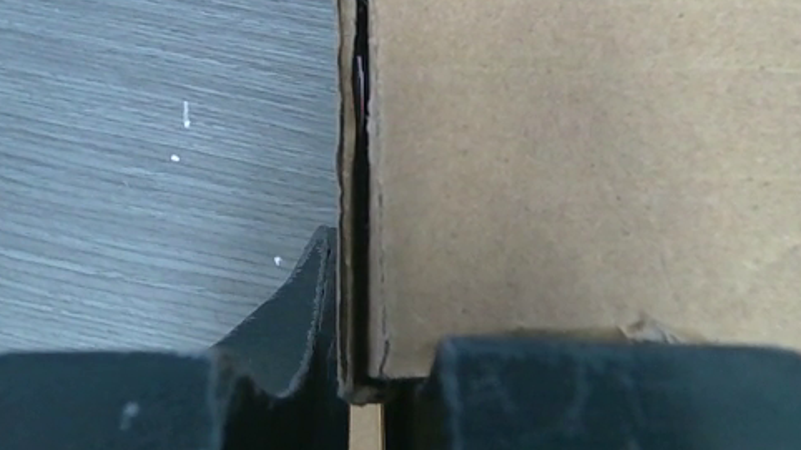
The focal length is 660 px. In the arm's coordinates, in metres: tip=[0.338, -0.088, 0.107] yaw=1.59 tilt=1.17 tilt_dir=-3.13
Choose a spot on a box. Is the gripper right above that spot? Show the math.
Box: pixel (627, 48)
Going straight down, the gripper lands at: (364, 247)
Gap right in the image ~ 0.025 m
Gap up in the image ~ 0.006 m
Image right, in the arm's axes = (cos(yaw), sin(yaw)) = (cos(1.59), sin(1.59)) = (-0.019, 1.000)
Image up, in the arm's axes = (-sin(yaw), cos(yaw)) = (-1.000, -0.019)
Move = gap right * image right + gap up * image up = 0.025 * (-0.019, 1.000) + 0.006 * (-1.000, -0.019) = (-0.006, 0.025) m
Target = tip + move = (0.338, -0.088) + (-0.006, 0.025) = (0.332, -0.063) m
Distance to move = sqrt((-0.006)**2 + 0.025**2) = 0.026 m
Lined up (within 0.02 m)? 0.026 >= 0.02, so no
